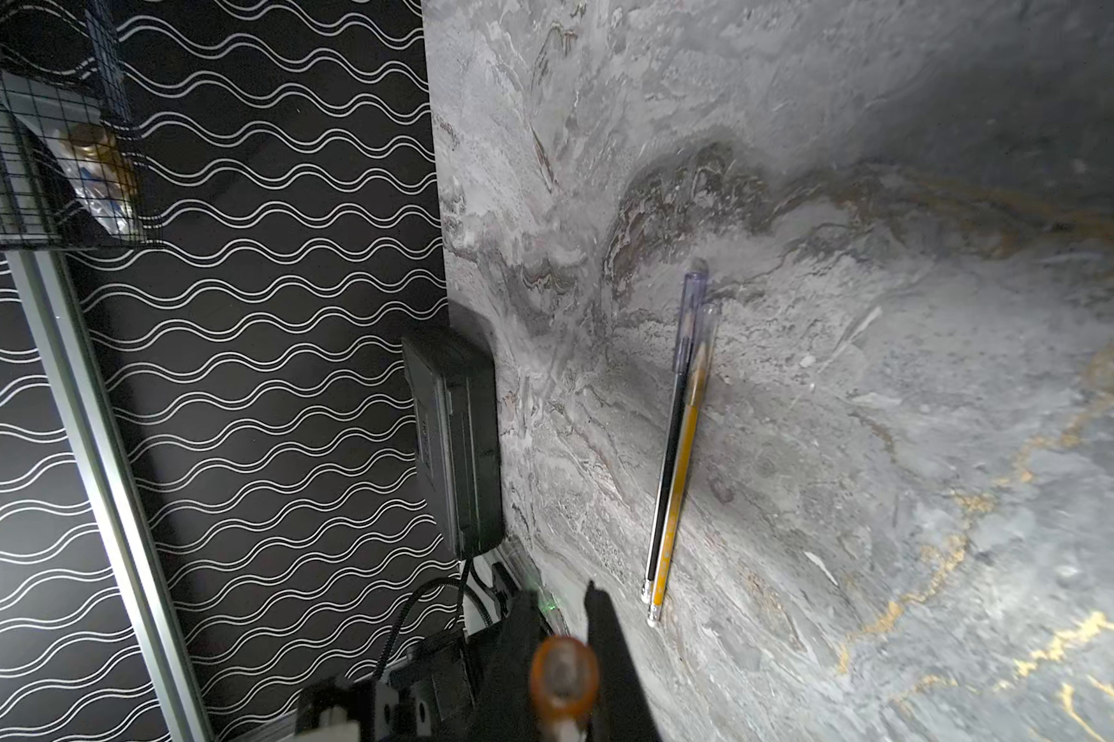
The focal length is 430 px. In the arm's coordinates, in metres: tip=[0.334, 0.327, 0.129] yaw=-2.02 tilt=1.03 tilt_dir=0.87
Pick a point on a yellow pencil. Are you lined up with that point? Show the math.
Yellow pencil: at (710, 312)
Where the gripper would land, going straight down: (860, 478)
Gap right in the image ~ -0.074 m
Gap up in the image ~ 0.049 m
Image right, in the arm's axes = (cos(yaw), sin(yaw)) = (cos(-2.02), sin(-2.02)) = (-0.434, -0.901)
Image up, in the arm's axes = (-sin(yaw), cos(yaw)) = (0.901, -0.434)
Move = gap right * image right + gap up * image up = -0.074 * (-0.434, -0.901) + 0.049 * (0.901, -0.434) = (0.076, 0.045) m
Goal = tip + move = (0.334, 0.327) + (0.076, 0.045) = (0.410, 0.372) m
Distance to move = sqrt(0.076**2 + 0.045**2) = 0.088 m
Lined up (within 0.02 m)? 0.088 >= 0.02, so no
